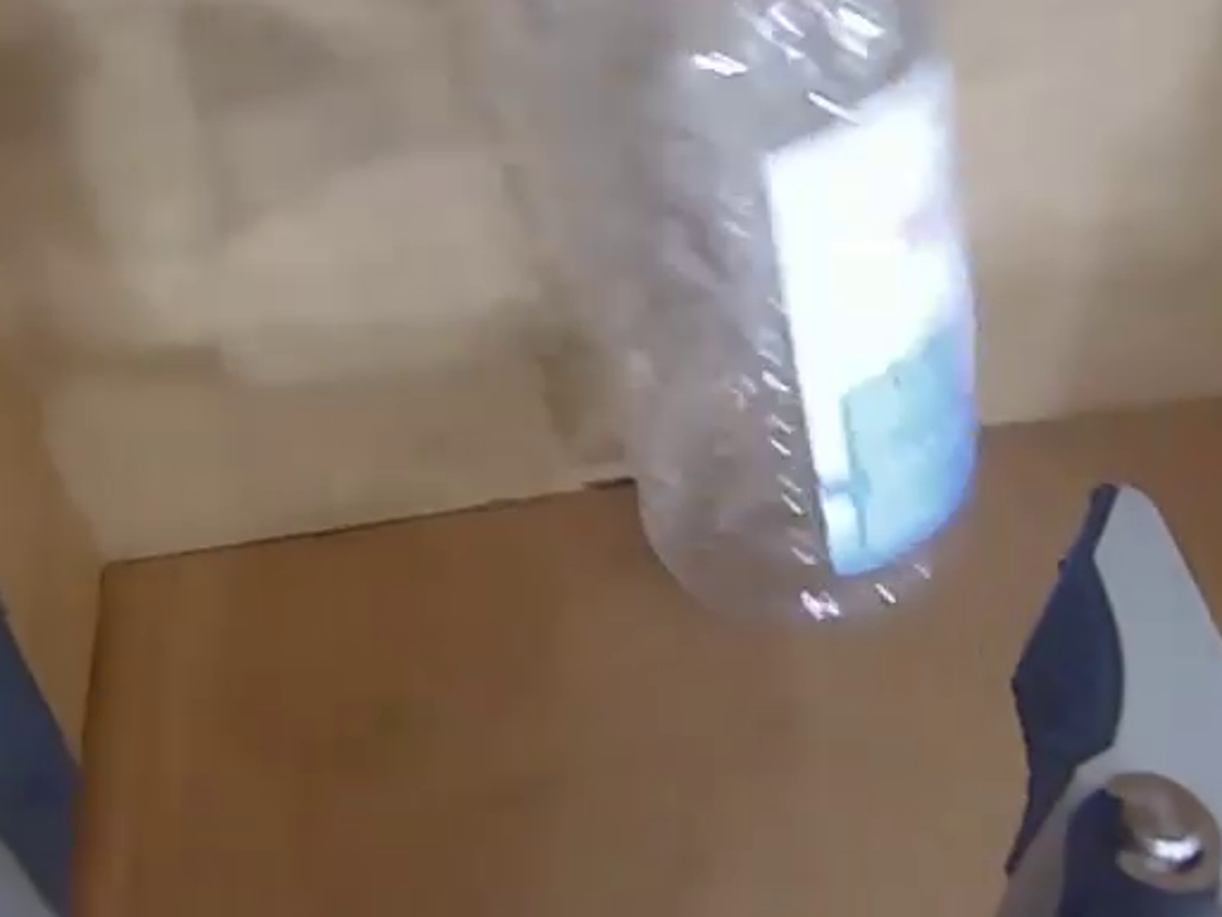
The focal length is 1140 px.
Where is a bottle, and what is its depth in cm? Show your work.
Position in the image: (725, 86)
Endpoints: (517, 137), (922, 26)
Apparent size = sqrt((922 - 517)^2 + (137 - 26)^2) = 420 px
Actual size: about 5.8 cm
Depth = focal length * actual size / apparent size = 1140 * 5.8 / 420 = 15.7 cm
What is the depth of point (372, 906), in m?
0.21
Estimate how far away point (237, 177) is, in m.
0.20
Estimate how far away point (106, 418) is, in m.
0.23
